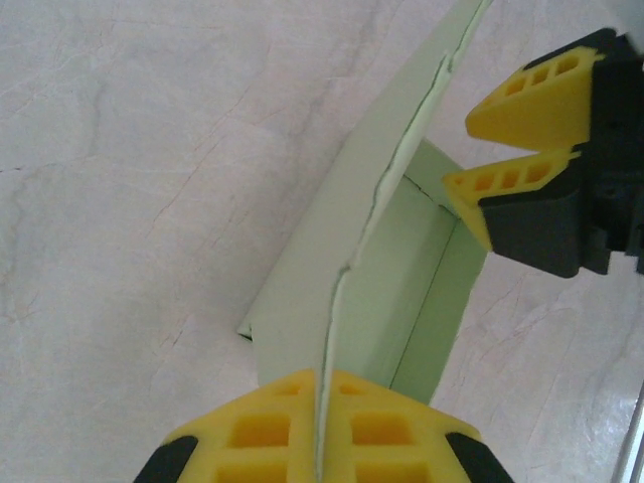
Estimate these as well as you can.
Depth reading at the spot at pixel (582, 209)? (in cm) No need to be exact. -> 14
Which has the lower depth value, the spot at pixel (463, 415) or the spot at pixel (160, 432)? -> spot at pixel (160, 432)
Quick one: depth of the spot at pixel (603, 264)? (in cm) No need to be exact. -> 16
